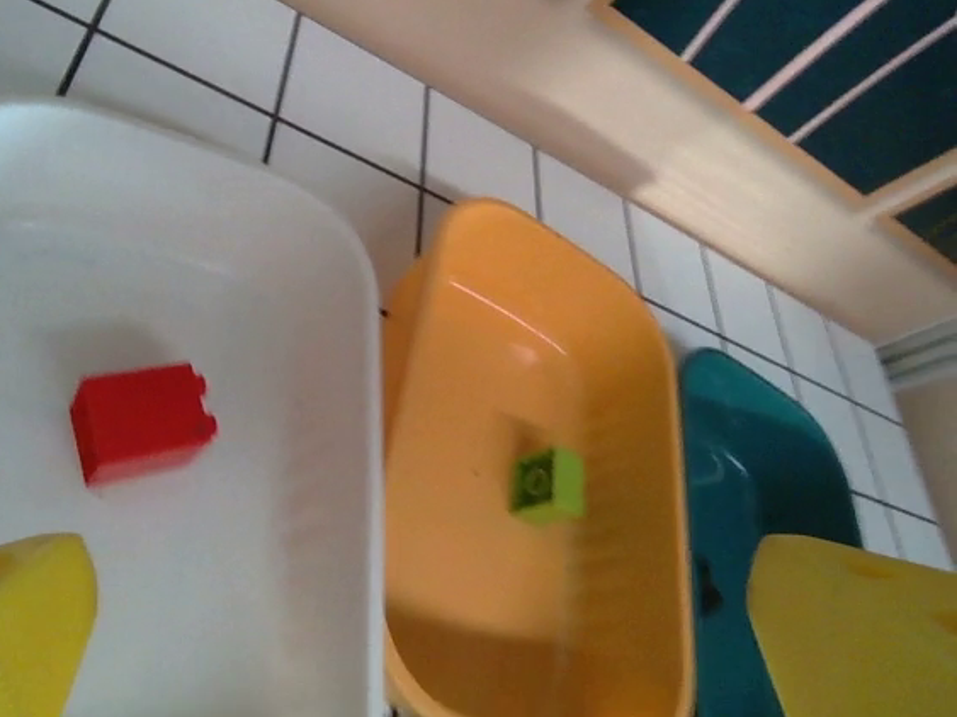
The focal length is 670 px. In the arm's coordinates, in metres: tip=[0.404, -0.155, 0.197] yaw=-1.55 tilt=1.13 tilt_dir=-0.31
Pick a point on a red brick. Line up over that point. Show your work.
Red brick: at (141, 422)
Where the gripper would land: (104, 666)
Error right in the image ≈ -0.012 m, ignoring height (the point only appears right of the landing spot because of the viewpoint)
Error up in the image ≈ 0.072 m
Image right, in the arm's axes = (cos(yaw), sin(yaw)) = (cos(-1.55), sin(-1.55)) = (0.021, -1.000)
Image up, in the arm's axes = (-sin(yaw), cos(yaw)) = (1.000, 0.021)
Move = error right × image right + error up × image up = -0.012 × (0.021, -1.000) + 0.072 × (1.000, 0.021) = (0.072, 0.014) m
Goal = tip + move = (0.404, -0.155) + (0.072, 0.014) = (0.476, -0.141) m
Distance to move = √(0.072² + 0.014²) = 0.073 m
Already lined up (within 0.02 m)? 0.073 ≥ 0.02, so no
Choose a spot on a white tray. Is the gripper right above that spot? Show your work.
White tray: at (243, 592)
Where the gripper would land: (104, 666)
Error right in the image ≈ 0.045 m
Error up in the image ≈ 0.028 m
Image right, in the arm's axes = (cos(yaw), sin(yaw)) = (cos(-1.55), sin(-1.55)) = (0.021, -1.000)
Image up, in the arm's axes = (-sin(yaw), cos(yaw)) = (1.000, 0.021)
Move = error right × image right + error up × image up = 0.045 × (0.021, -1.000) + 0.028 × (1.000, 0.021) = (0.029, -0.044) m
Goal = tip + move = (0.404, -0.155) + (0.029, -0.044) = (0.433, -0.199) m
Distance to move = √(0.029² + (-0.044)²) = 0.053 m
Lined up (within 0.02 m)? 0.053 ≥ 0.02, so no
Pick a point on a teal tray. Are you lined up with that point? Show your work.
Teal tray: at (753, 456)
Where the gripper would land: (104, 666)
Error right in the image ≈ 0.390 m
Error up in the image ≈ 0.151 m
Image right, in the arm's axes = (cos(yaw), sin(yaw)) = (cos(-1.55), sin(-1.55)) = (0.021, -1.000)
Image up, in the arm's axes = (-sin(yaw), cos(yaw)) = (1.000, 0.021)
Move = error right × image right + error up × image up = 0.390 × (0.021, -1.000) + 0.151 × (1.000, 0.021) = (0.159, -0.387) m
Goal = tip + move = (0.404, -0.155) + (0.159, -0.387) = (0.563, -0.542) m
Distance to move = √(0.159² + (-0.387)²) = 0.418 m
Lined up (within 0.02 m)? 0.418 ≥ 0.02, so no
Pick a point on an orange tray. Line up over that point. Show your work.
Orange tray: at (617, 337)
Where the gripper would land: (104, 666)
Error right in the image ≈ 0.235 m
Error up in the image ≈ 0.183 m
Image right, in the arm's axes = (cos(yaw), sin(yaw)) = (cos(-1.55), sin(-1.55)) = (0.021, -1.000)
Image up, in the arm's axes = (-sin(yaw), cos(yaw)) = (1.000, 0.021)
Move = error right × image right + error up × image up = 0.235 × (0.021, -1.000) + 0.183 × (1.000, 0.021) = (0.188, -0.231) m
Goal = tip + move = (0.404, -0.155) + (0.188, -0.231) = (0.592, -0.386) m
Distance to move = √(0.188² + (-0.231)²) = 0.298 m
Already lined up (within 0.02 m)? 0.298 ≥ 0.02, so no
